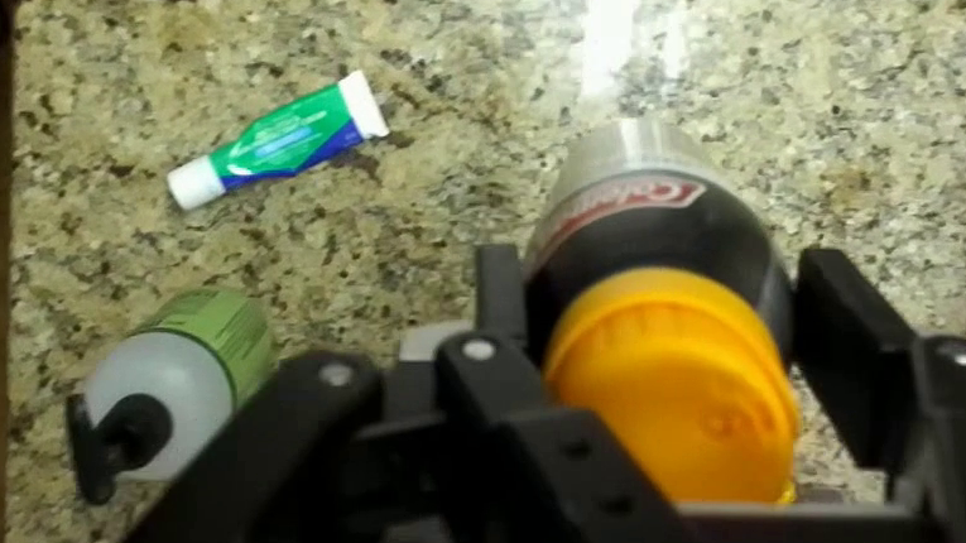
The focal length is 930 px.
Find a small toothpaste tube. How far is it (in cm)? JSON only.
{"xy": [328, 120], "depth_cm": 49.7}
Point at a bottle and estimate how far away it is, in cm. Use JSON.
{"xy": [659, 284], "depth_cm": 13.6}
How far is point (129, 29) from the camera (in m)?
0.503
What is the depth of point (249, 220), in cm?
51.8
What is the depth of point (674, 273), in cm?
14.0
